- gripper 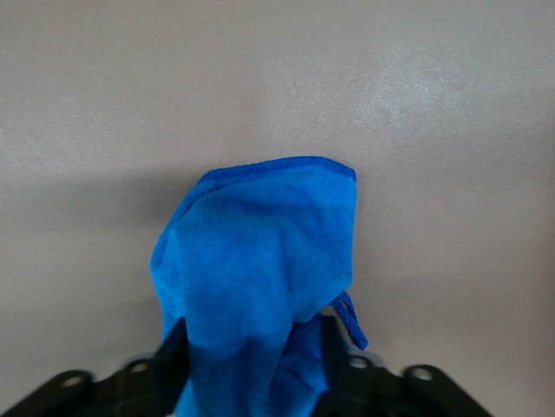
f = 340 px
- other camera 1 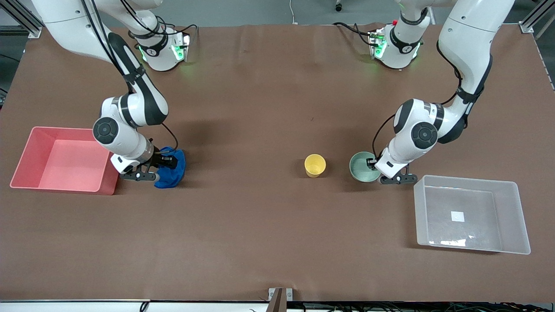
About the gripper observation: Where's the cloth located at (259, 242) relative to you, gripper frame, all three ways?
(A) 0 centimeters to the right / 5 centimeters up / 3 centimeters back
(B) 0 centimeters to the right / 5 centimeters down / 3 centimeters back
(A) 0 centimeters to the right / 5 centimeters up / 3 centimeters back
